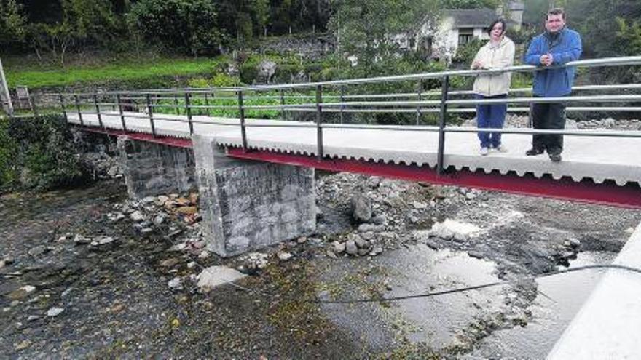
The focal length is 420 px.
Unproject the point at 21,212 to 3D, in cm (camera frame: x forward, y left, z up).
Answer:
(1409, 997, -107)

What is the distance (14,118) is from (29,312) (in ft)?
40.1

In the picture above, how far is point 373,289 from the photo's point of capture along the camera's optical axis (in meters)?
9.11

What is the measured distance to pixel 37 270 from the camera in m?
10.4

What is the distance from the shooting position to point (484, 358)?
6.89 meters

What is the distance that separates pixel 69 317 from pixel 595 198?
9.26 m

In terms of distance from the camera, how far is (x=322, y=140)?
7.65 metres

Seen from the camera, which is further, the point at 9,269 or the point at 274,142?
the point at 9,269

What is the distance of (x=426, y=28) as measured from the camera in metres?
28.0

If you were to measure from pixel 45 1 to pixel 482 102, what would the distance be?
127 ft

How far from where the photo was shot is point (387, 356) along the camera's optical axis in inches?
279

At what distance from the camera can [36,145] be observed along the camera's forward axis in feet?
56.1

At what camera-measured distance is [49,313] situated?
855 centimetres

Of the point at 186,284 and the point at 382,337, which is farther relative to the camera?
the point at 186,284

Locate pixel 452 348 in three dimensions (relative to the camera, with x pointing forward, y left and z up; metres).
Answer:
(7.20, -2.25, -2.87)

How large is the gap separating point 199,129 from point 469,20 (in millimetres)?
43731

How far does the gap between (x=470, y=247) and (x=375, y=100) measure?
966cm

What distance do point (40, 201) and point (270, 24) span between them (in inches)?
1410

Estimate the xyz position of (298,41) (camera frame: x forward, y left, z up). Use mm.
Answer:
(42188, 2219, 13822)

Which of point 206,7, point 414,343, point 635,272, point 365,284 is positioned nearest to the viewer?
point 635,272

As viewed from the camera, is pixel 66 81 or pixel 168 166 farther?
pixel 66 81

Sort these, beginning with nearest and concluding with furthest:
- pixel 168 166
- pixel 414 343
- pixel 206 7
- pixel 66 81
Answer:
pixel 414 343
pixel 168 166
pixel 66 81
pixel 206 7

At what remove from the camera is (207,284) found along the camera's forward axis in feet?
30.5
